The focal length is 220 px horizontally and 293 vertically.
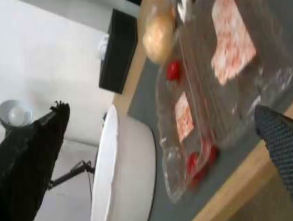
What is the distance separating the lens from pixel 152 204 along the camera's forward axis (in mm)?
451

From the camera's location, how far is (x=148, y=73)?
615 millimetres

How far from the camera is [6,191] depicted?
7.3cm

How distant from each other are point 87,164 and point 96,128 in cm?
17.3

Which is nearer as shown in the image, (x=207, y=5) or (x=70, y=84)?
(x=207, y=5)

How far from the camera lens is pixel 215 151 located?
292mm

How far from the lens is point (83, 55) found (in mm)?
939

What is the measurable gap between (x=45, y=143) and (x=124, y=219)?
1.177 feet

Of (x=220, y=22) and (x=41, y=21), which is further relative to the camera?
(x=41, y=21)

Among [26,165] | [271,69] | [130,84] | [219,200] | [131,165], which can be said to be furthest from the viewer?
[130,84]

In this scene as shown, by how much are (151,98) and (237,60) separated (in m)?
0.302

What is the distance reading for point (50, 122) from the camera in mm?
104

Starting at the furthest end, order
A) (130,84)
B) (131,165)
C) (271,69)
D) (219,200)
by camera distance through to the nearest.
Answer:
(130,84) → (131,165) → (219,200) → (271,69)

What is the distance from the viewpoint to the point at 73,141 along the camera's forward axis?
1241 millimetres

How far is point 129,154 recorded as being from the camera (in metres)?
0.430

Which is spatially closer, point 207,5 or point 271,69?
point 271,69

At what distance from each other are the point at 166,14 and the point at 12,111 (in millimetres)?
751

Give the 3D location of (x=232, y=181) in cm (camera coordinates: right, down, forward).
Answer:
(10.1, 6.3, 26.4)

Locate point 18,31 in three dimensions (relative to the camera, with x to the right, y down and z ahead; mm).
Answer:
(-494, -230, 850)

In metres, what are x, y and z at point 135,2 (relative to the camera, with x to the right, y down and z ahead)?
(-0.052, -0.368, 1.007)

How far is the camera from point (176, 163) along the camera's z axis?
35.9 centimetres

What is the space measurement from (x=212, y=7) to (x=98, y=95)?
0.800 m
